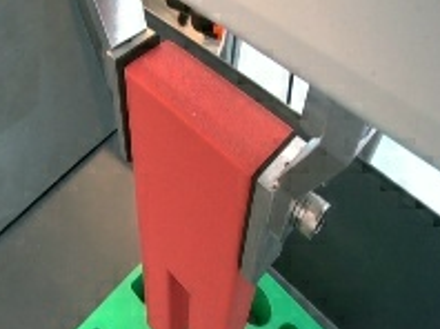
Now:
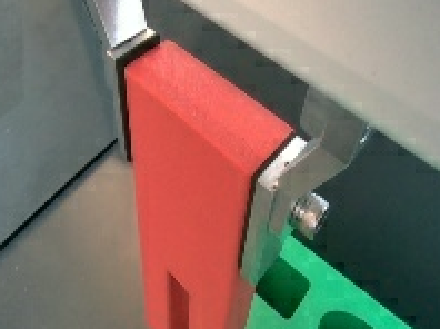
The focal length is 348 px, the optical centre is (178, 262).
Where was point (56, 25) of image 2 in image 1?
[64, 46]
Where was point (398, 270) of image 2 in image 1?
[291, 252]
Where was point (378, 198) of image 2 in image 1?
hidden
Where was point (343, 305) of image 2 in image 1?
hidden
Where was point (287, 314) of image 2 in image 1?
hidden
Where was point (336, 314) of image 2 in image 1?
hidden
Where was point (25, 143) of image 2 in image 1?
[40, 138]
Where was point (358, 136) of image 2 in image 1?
on the gripper
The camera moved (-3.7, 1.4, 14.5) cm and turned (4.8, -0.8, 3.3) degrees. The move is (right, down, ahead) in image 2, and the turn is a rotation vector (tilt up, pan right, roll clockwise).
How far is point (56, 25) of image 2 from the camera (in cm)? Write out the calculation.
Same point in image 1: (64, 46)
Lens distortion: small, but non-square pixels can throw off triangulation
Estimated depth: about 39.8 cm
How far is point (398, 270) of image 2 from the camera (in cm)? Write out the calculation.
Same point in image 1: (291, 252)
Lens distortion: small
With the camera's turn undone = (291, 252) rotated by (-4.8, 0.8, -3.3) degrees = (297, 275)
Parallax in x = 297 - 398 = -101 px
Pixels from centre = 297 - 178 = 119 px
Depth = (focal length * move right - pixels from centre * move ahead) / parallax = (348 * (-3.7) - 119 * 14.5) / (-101) = (-1287.6 - 1725.5) / (-101) = -3013.1 / (-101) = 29.8 cm
